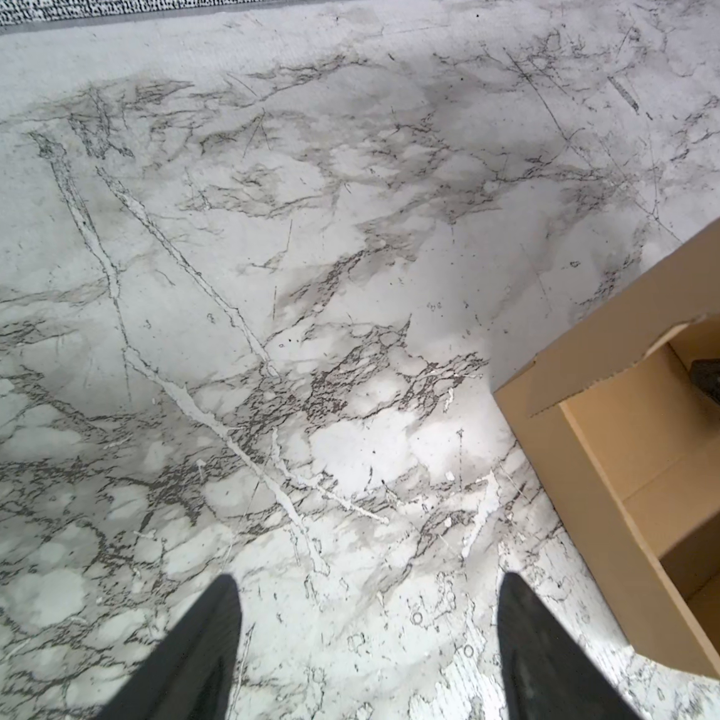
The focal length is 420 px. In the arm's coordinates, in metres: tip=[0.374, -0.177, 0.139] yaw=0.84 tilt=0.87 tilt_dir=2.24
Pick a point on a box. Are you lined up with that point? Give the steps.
Box: at (593, 492)
Spot straight below the gripper: (309, 569)
Error right in the picture ≈ 0.137 m
Error up in the picture ≈ 0.033 m
Picture right, in the arm's axes = (cos(yaw), sin(yaw)) = (cos(0.84), sin(0.84)) = (0.667, 0.745)
Picture up, in the arm's axes = (-sin(yaw), cos(yaw)) = (-0.745, 0.667)
Move = error right × picture right + error up × picture up = 0.137 × (0.667, 0.745) + 0.033 × (-0.745, 0.667) = (0.067, 0.124) m
New position = tip + move = (0.374, -0.177) + (0.067, 0.124) = (0.441, -0.053) m
Length of the move = √(0.067² + 0.124²) = 0.141 m
Lined up (within 0.02 m)? 0.141 ≥ 0.02, so no
